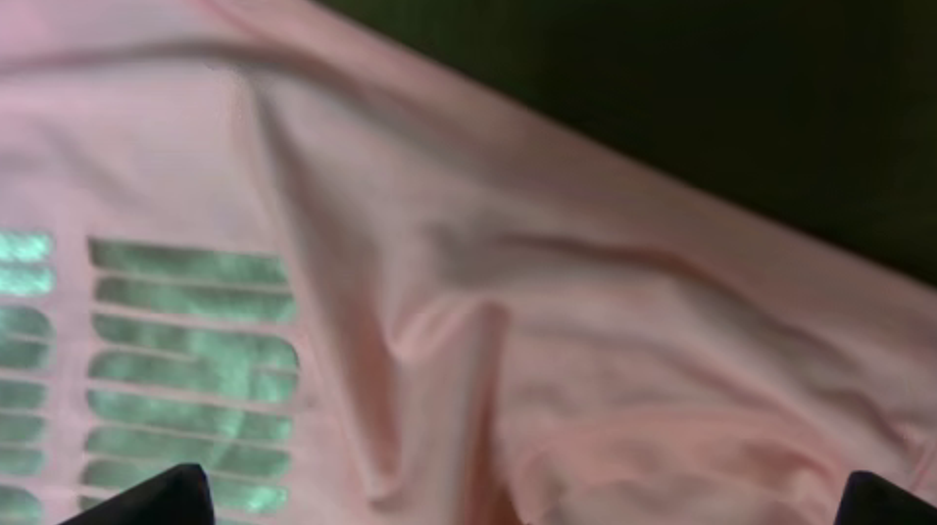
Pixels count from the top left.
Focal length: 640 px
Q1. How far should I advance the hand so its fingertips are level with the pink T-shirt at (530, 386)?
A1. Looks like 7.5 cm.

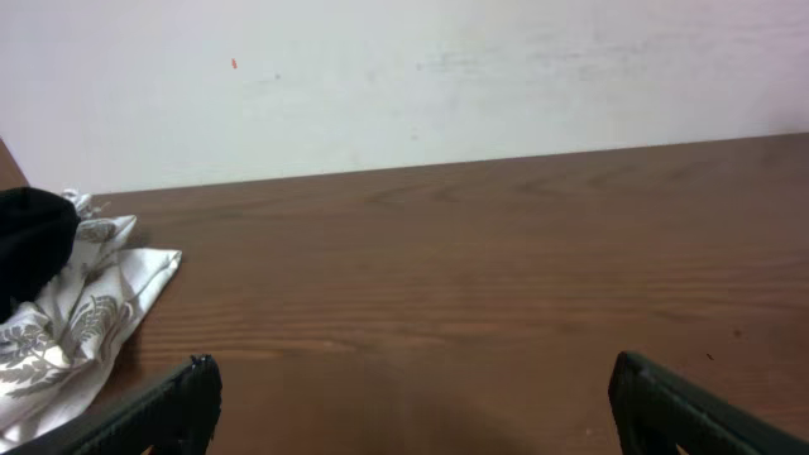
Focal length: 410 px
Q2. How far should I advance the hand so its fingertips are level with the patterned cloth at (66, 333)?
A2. Looks like 17.8 cm.

